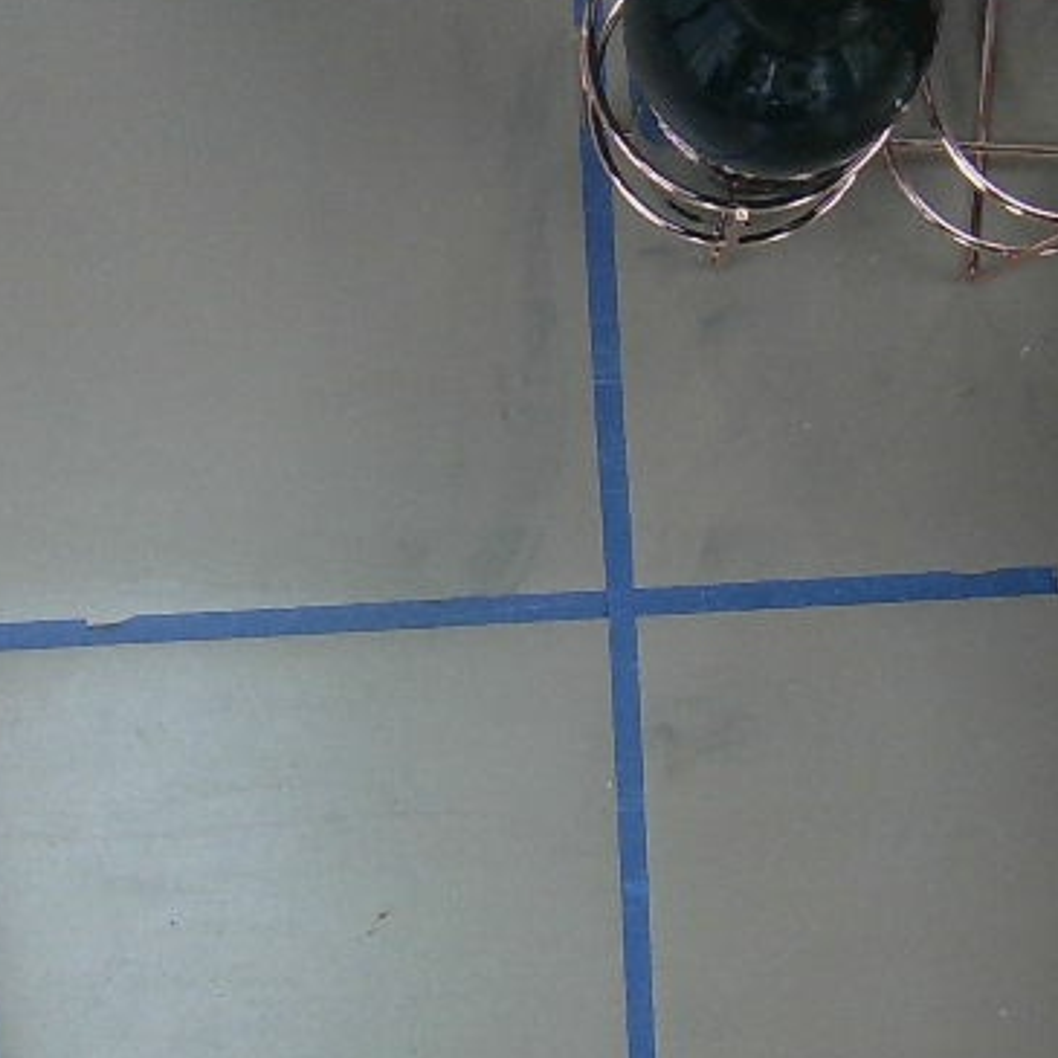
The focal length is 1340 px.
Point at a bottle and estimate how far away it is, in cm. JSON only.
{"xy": [772, 65], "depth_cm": 28.6}
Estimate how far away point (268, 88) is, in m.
0.452
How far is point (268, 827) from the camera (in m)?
0.486
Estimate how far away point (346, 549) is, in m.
0.472
